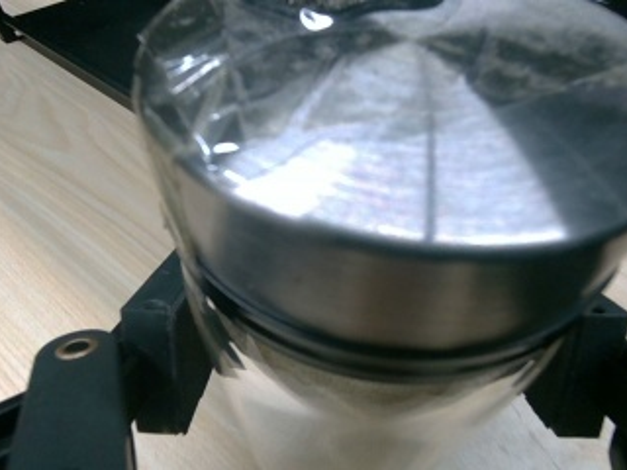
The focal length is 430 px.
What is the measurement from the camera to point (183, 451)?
0.475ft

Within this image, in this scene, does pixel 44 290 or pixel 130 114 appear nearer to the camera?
pixel 44 290

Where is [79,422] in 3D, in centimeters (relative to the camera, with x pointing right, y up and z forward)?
(-2.9, -2.3, 5.2)

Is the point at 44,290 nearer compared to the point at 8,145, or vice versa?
the point at 44,290

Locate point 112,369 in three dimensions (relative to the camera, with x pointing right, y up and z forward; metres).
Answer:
(-0.029, -0.020, 0.062)

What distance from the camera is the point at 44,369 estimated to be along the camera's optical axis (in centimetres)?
6.1

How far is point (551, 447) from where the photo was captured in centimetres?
14.7

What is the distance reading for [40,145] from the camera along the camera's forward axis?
244mm

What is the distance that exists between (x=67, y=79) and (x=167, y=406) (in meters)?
0.291

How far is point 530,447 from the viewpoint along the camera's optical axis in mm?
149

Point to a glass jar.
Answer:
(390, 294)

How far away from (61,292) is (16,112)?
0.492ft

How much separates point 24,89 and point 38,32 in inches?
2.25

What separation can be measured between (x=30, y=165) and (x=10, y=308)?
0.094 metres

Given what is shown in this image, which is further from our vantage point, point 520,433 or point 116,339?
point 520,433

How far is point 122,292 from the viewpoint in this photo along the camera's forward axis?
0.610ft

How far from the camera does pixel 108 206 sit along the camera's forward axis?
0.713ft

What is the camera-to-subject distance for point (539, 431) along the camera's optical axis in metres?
0.151
